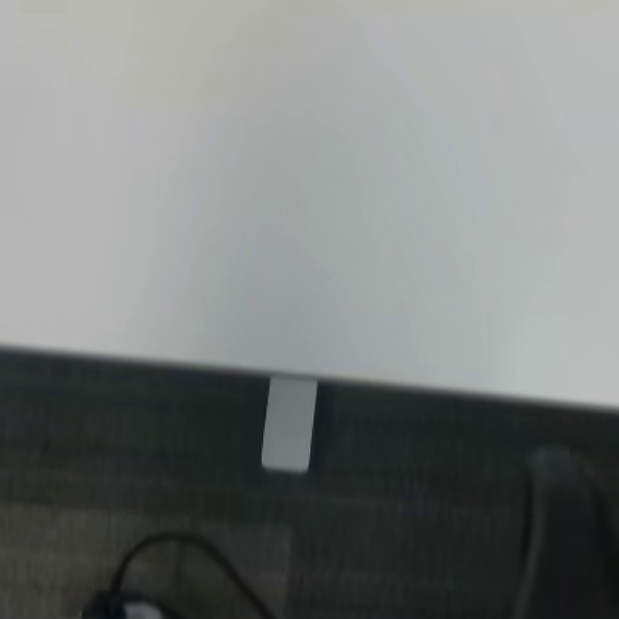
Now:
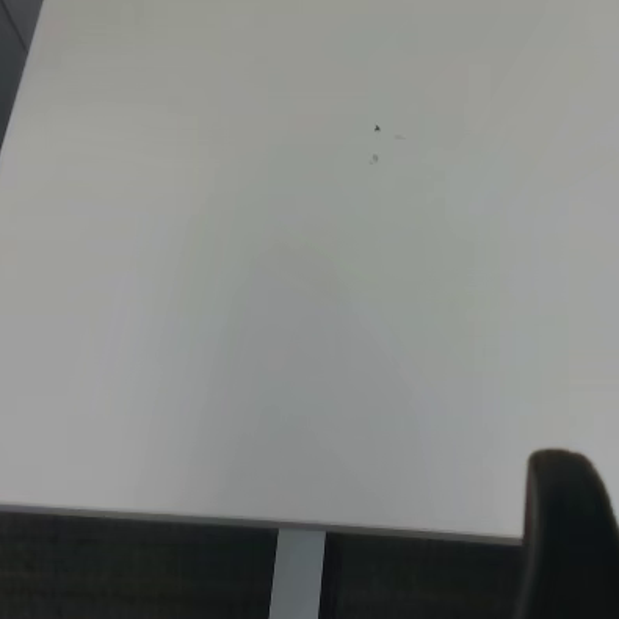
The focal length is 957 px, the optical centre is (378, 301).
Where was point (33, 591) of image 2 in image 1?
[34, 395]
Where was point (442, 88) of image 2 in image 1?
out of view
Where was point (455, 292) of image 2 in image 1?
[462, 134]
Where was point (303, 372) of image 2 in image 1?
[296, 217]
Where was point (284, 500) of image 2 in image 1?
[275, 351]
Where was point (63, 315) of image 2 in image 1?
[39, 145]
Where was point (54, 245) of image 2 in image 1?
[26, 65]
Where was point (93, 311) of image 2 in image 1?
[71, 141]
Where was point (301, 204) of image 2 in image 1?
[297, 28]
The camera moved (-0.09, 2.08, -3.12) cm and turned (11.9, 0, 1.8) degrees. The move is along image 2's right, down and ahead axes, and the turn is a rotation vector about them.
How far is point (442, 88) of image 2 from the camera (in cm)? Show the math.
Match in image 1: out of view, so can't triangulate
Estimated depth ≈ 58.5 cm
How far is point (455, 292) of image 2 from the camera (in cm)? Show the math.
Match in image 1: (462, 134)
Lens distortion: small
With the camera's turn undone = (462, 134) rotated by (-11.9, 0, -1.8) degrees = (459, 332)
Shift in y = 332 − 292 = 40 px
Pixels from centre = 332 − 301 = 31 px
Depth = (focal length × move down − pixels from centre × move ahead) / shift = (957 × 2.08 − 31 × (-3.12)) / 40 = (1990.56 − (-96.72)) / 40 = 2087.28 / 40 = 52.2 cm
